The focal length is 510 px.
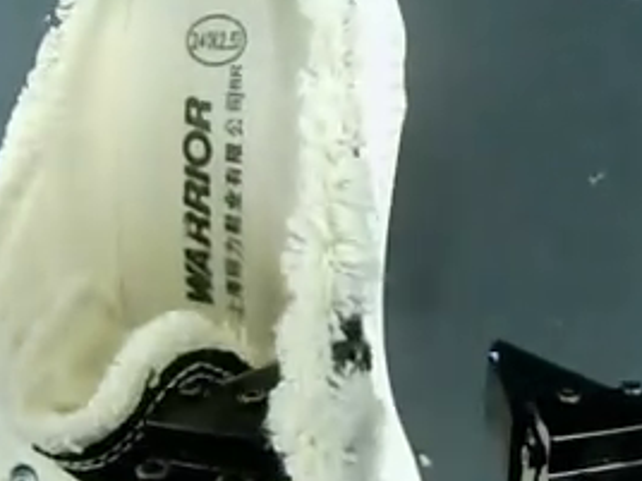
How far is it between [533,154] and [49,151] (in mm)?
114

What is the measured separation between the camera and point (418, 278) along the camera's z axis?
134 millimetres

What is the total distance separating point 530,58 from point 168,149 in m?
0.089

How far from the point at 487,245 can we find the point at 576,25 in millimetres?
62

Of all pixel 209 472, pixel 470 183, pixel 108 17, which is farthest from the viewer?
pixel 470 183

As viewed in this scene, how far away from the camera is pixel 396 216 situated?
132 millimetres

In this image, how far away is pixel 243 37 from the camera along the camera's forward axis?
0.096 m

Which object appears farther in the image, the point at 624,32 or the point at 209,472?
the point at 624,32

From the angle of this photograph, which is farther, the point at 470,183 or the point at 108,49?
the point at 470,183

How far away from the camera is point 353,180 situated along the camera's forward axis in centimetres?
7.2

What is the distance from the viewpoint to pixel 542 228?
4.74 inches

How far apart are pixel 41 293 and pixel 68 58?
0.165ft

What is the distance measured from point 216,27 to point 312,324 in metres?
0.065

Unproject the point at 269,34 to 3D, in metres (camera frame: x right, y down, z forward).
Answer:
(-0.011, -0.040, 0.094)

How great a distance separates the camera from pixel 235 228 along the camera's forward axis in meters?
0.107

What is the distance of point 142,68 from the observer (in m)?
0.104

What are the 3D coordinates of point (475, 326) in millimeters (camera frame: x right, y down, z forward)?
(41, 24, 132)

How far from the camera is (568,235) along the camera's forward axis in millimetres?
119

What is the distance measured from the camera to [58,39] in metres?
0.093

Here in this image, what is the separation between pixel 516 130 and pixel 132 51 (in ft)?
0.309

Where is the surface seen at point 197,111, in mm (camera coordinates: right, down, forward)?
(-27, -27, 104)

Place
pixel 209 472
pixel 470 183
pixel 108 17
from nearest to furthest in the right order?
1. pixel 209 472
2. pixel 108 17
3. pixel 470 183
